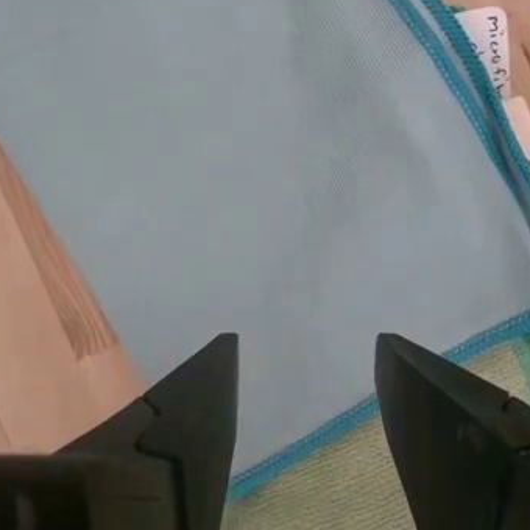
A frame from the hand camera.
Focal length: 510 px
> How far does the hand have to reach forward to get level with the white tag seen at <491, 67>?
11.0 cm
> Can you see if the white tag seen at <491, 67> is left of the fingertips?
nope
